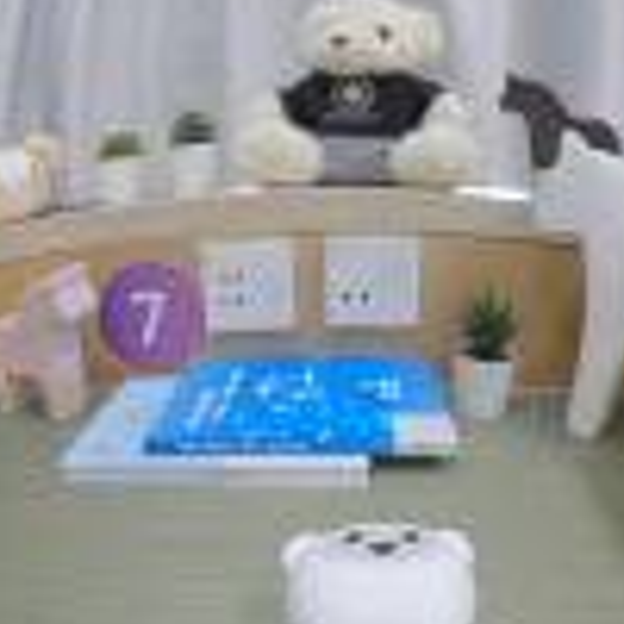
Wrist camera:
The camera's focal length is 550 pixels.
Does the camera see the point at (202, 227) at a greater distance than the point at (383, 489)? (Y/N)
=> Y.
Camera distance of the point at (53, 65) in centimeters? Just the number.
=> 86.1
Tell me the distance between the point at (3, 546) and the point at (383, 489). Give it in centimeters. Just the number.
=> 27.6
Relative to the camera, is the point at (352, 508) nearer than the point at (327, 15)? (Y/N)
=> Y.
